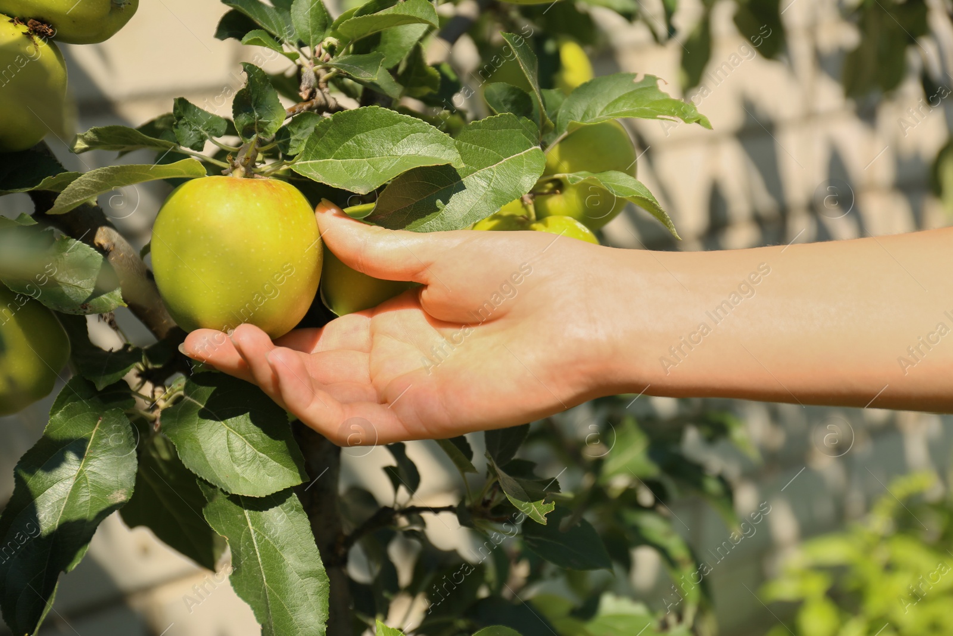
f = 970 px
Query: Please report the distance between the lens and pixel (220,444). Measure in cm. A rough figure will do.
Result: The depth is 39 cm.
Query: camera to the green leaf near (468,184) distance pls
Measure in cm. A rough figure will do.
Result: It's about 40 cm away.
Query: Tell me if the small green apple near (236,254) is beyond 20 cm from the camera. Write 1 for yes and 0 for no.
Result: 1
